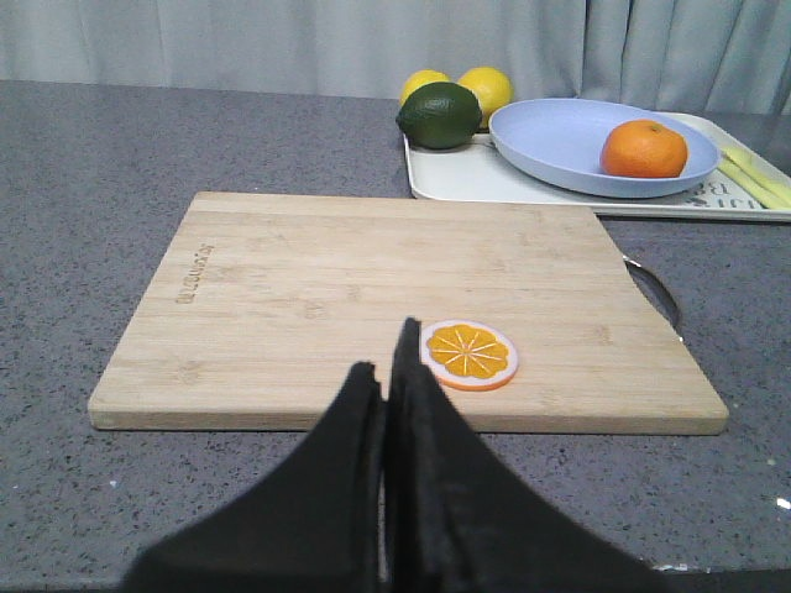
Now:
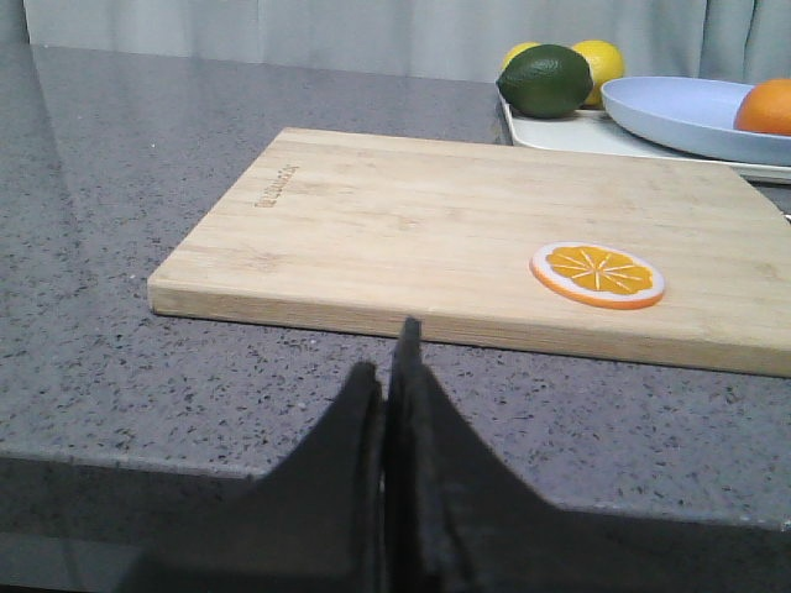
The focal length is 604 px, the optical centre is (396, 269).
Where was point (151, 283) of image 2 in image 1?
[91, 407]
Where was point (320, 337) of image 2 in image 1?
[241, 438]
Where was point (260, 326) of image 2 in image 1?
[189, 433]
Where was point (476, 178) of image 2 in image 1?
[374, 245]
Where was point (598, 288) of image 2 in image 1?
[465, 373]
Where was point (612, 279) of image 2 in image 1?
[477, 361]
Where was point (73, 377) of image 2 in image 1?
[35, 506]
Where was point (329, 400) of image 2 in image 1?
hidden
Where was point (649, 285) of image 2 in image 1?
[505, 366]
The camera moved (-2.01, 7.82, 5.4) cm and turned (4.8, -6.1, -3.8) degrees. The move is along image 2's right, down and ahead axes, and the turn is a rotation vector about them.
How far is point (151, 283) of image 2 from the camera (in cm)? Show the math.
Same point in image 1: (91, 407)
Lens distortion: small
Without the rotation = (91, 407) rotated by (-4.8, 6.1, 3.8) degrees = (153, 435)
Disparity in y = 435 - 283 = 152 px
Pixels from centre = 435 - 269 = 166 px
Depth = (focal length * move down - pixels from centre * move ahead) / disparity = (604 * 7.82 - 166 * 5.4) / 152 = (4723.28 - 896.4) / 152 = 3826.88 / 152 = 25.2 cm
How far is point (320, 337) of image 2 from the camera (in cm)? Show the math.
Same point in image 1: (241, 438)
Lens distortion: small
Without the rotation = (241, 438) rotated by (-4.8, 6.1, 3.8) degrees = (292, 481)
Disparity in y = 481 - 337 = 144 px
Pixels from centre = 481 - 269 = 212 px
Depth = (focal length * move down - pixels from centre * move ahead) / disparity = (604 * 7.82 - 212 * 5.4) / 144 = (4723.28 - 1144.8) / 144 = 3578.48 / 144 = 24.9 cm
